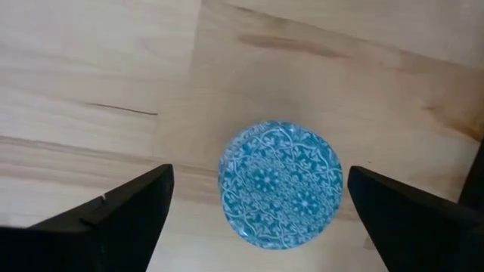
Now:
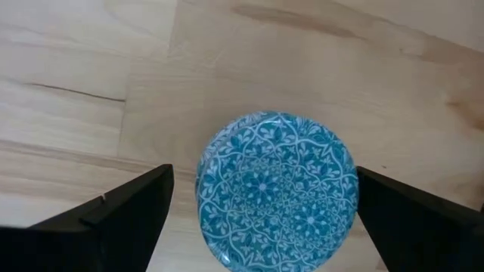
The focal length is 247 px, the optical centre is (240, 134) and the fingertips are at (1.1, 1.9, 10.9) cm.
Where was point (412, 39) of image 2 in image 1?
[390, 55]
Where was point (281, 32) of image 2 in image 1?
[277, 55]
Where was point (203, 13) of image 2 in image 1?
[214, 43]
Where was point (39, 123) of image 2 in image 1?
[93, 132]
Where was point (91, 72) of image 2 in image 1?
[131, 93]
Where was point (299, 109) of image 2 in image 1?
[297, 116]
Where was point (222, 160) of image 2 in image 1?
[237, 161]
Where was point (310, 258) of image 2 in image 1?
[305, 231]
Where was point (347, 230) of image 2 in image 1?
[334, 210]
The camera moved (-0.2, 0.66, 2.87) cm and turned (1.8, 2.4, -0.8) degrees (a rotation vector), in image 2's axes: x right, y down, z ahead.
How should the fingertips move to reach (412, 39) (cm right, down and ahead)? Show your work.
Match in image 1: (390, 55)
Lens distortion: small
Corrected for the turn = (390, 55) rotated by (-1.8, -2.4, 0.8) degrees = (376, 67)
Parallax in x = 376 - 412 = -36 px
Pixels from centre = 376 - 240 = 136 px
Depth = (focal length × move right - pixels from centre × move ahead) / parallax = (247 × (-0.2) - 136 × 2.87) / (-36) = (-49.4 - 390.32) / (-36) = -439.72 / (-36) = 12.2 cm
Right of the camera ≈ 8.6 cm
Down from the camera ≈ -4.8 cm
From the fingertips = (right, down, depth) - fingertips = (8.6, -4.8, 12.2) - (1.1, 1.9, 10.9) = (7.5, -6.7, 1.3) cm
Between the fingers? no
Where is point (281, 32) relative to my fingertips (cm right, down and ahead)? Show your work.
Match in image 1: (277, 55)
Lens distortion: small
Corrected for the turn = (277, 55) rotated by (-1.8, -2.4, 0.8) degrees = (267, 64)
Parallax in y = 64 - 32 = 32 px
Pixels from centre = 64 - 134 = -70 px
Depth = (focal length × move down - pixels from centre × move ahead) / parallax = (247 × 0.66 - (-70) × 2.87) / 32 = (163.02 - (-200.9)) / 32 = 363.92 / 32 = 11.4 cm
Right of the camera = (x - centre x) × depth / focal length = (281 - 240) × 11.4 / 247 = 1.9 cm
Down from the camera = (y - centre y) × depth / focal length = (32 - 134) × 11.4 / 247 = -4.7 cm
From the fingertips = (right, down, depth) - fingertips = (1.9, -4.7, 11.4) - (1.1, 1.9, 10.9) = (0.8, -6.6, 0.5) cm
Between the fingers? no
